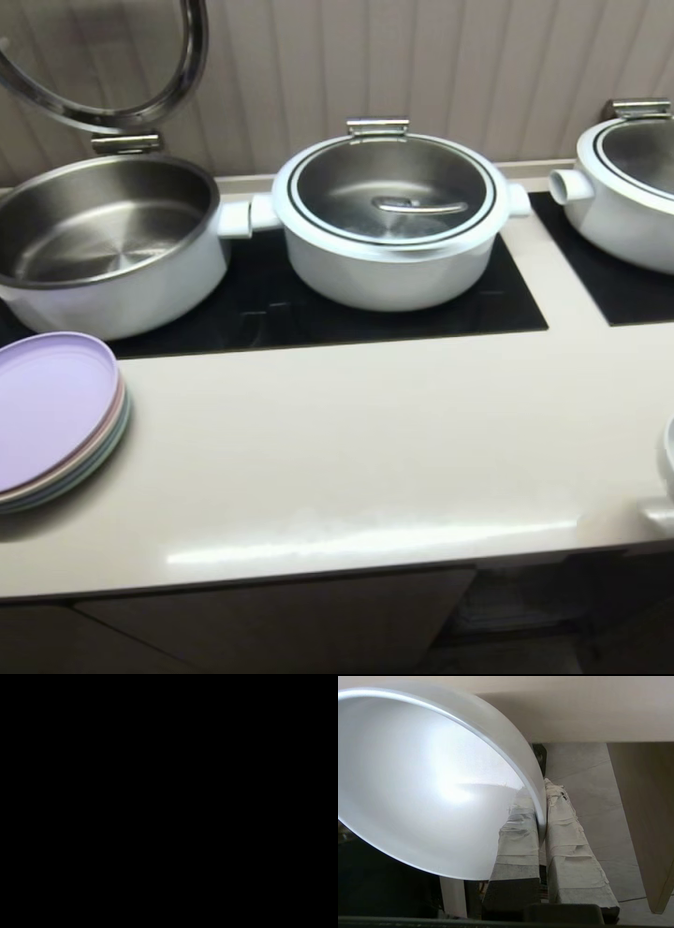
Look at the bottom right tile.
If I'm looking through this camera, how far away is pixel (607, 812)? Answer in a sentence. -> Pixel (607, 812) is at a depth of 134.2 cm.
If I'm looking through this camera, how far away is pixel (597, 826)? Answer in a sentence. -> Pixel (597, 826) is at a depth of 144.6 cm.
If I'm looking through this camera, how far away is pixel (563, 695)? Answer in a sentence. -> Pixel (563, 695) is at a depth of 17.7 cm.
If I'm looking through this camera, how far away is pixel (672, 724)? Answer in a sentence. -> Pixel (672, 724) is at a depth of 17.1 cm.
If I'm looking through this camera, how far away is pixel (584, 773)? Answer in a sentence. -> Pixel (584, 773) is at a depth of 117.6 cm.
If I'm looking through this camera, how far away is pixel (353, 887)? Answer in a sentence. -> Pixel (353, 887) is at a depth of 43.2 cm.
